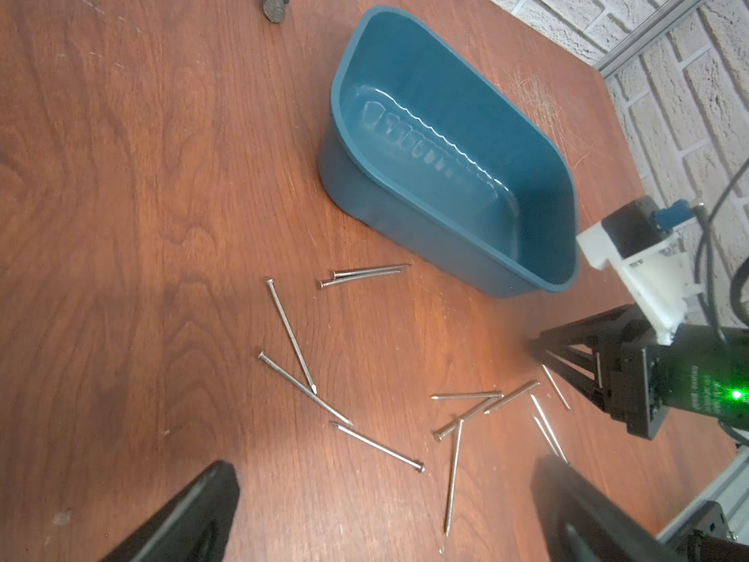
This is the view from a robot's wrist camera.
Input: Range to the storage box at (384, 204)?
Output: about 8.6 in
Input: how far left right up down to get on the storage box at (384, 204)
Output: 0.1 in to the left, then 1.4 in up
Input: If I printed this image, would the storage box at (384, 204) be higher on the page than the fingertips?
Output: yes
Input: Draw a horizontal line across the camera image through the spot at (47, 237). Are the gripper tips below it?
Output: yes
